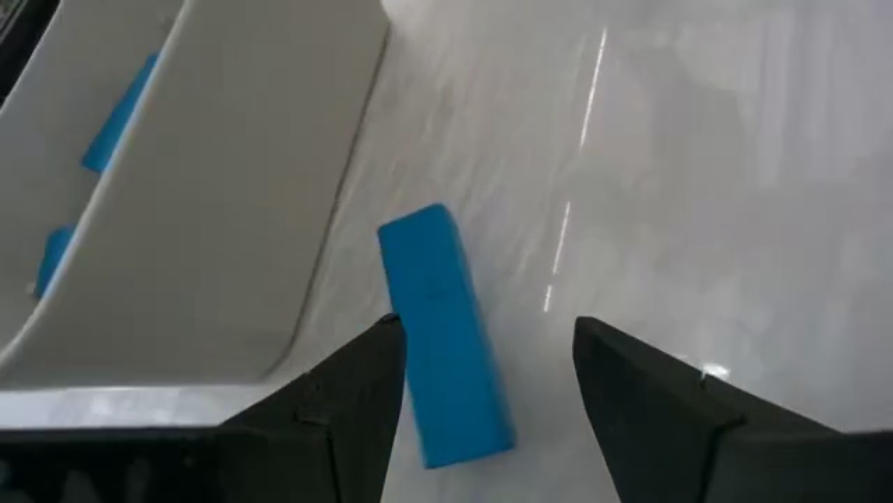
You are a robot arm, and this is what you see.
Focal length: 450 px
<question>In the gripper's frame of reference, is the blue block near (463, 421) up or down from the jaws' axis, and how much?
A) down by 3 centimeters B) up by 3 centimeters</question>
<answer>A)</answer>
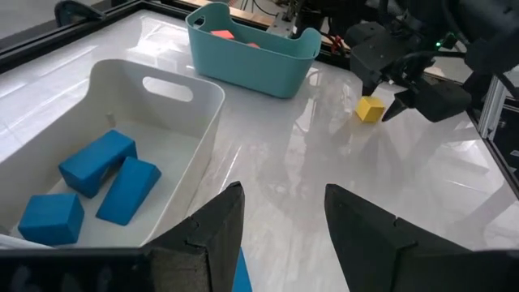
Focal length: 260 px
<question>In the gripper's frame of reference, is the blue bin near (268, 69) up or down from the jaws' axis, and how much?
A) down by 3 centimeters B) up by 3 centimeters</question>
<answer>B)</answer>
